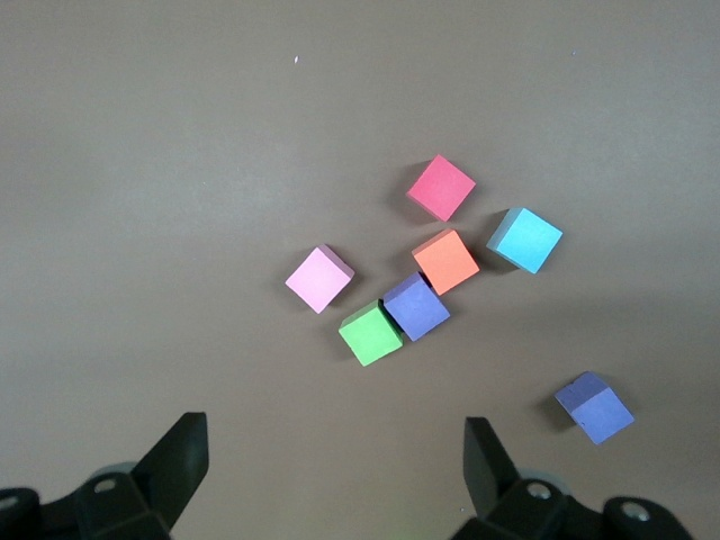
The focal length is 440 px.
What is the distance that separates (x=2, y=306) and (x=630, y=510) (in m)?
0.808

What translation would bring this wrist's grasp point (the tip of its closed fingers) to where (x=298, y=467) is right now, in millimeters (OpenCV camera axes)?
(-88, 229, 492)

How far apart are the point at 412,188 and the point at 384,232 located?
90mm

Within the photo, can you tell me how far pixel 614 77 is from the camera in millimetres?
563

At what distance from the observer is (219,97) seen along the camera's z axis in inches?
23.15

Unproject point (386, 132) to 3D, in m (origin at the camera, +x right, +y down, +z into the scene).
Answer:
(0.031, -0.192, 0.585)

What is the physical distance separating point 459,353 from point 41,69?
702 millimetres

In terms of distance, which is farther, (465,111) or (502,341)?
(502,341)

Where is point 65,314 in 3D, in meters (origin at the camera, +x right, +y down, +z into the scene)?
(-0.440, 0.059, 0.639)

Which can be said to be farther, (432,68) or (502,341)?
(502,341)

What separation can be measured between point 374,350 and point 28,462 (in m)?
0.581

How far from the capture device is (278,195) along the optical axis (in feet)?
1.978

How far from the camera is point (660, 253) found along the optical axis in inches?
23.25

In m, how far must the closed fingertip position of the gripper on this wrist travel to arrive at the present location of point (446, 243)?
0.405

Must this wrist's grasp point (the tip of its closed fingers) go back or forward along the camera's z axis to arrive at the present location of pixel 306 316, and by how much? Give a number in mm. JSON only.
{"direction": "forward", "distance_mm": 460}

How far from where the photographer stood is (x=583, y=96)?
56.8 centimetres

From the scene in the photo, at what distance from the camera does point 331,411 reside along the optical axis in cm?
64.2

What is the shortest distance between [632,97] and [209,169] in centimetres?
57.3

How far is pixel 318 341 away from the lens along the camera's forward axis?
0.629 metres

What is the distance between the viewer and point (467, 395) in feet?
2.068

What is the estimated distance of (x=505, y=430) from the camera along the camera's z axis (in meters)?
0.635

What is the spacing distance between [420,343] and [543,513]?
1.741 feet

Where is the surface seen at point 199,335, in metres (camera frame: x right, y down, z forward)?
(-0.239, 0.089, 0.635)

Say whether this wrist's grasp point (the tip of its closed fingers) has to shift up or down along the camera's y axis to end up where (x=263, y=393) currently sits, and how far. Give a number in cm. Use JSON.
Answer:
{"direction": "down", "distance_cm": 11.3}

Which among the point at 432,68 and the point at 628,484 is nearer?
the point at 432,68
